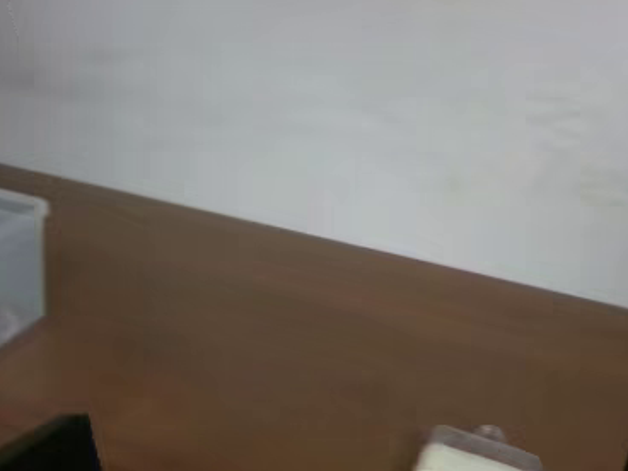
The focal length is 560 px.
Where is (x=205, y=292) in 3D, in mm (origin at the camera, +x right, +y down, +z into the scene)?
(-102, 55, 539)

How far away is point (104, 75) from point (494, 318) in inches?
21.77

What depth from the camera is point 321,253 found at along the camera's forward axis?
0.644 m

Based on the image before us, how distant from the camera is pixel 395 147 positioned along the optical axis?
614 millimetres

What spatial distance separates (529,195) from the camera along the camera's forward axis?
1.897 feet

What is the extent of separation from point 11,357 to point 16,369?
0.055ft

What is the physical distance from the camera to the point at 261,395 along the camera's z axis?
1.348 feet

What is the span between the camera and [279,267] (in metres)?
0.602

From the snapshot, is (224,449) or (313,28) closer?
(224,449)

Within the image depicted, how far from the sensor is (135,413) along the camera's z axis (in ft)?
1.256

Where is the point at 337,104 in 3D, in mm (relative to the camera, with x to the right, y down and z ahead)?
(27, -146, 621)

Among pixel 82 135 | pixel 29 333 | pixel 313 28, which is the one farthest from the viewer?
pixel 82 135

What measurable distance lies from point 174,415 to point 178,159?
0.408m

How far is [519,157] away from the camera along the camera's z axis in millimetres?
569

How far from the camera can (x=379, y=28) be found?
0.576 meters

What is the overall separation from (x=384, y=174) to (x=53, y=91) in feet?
1.497

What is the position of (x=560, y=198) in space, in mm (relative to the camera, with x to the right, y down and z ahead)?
(262, -39, 567)

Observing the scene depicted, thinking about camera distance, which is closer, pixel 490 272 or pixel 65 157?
pixel 490 272

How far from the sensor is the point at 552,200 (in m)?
0.571

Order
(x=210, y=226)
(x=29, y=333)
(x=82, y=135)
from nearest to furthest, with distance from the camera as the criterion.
(x=29, y=333) < (x=210, y=226) < (x=82, y=135)

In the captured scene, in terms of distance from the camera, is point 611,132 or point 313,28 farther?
point 313,28

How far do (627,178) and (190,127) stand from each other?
0.501m

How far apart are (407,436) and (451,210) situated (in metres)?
0.302
